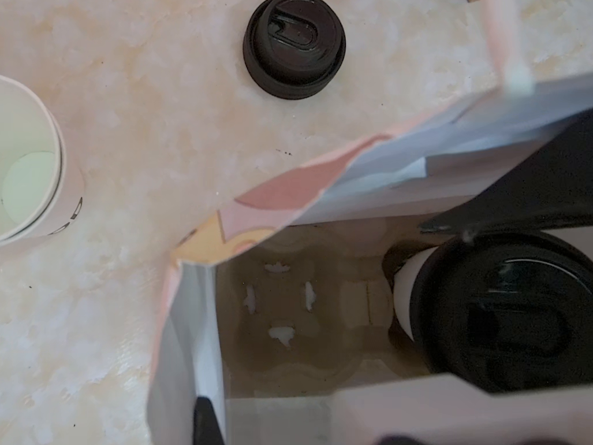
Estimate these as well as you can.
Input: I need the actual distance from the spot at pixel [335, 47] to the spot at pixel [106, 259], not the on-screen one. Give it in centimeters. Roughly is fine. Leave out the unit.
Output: 26
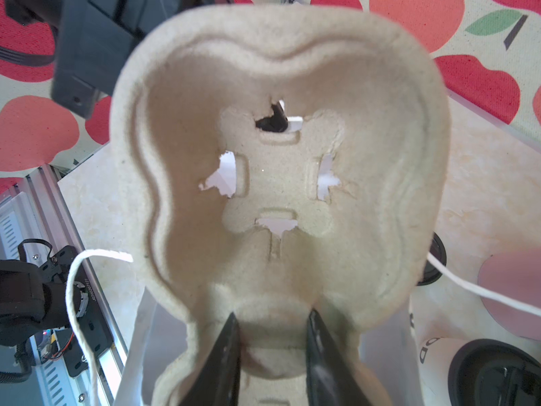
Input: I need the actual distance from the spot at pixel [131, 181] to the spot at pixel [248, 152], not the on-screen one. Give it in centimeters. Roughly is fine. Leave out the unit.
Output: 5
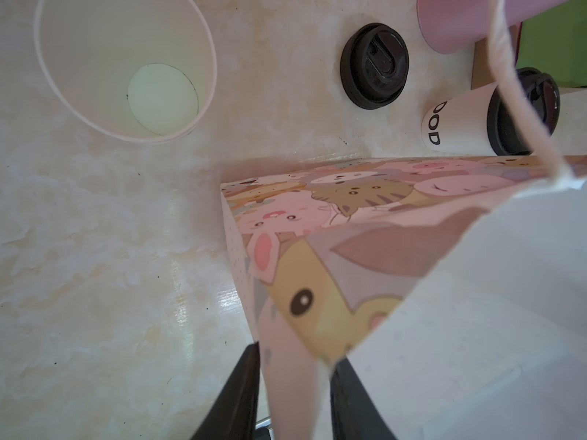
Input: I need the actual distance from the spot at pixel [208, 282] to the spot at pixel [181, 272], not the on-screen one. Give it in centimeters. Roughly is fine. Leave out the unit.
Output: 3
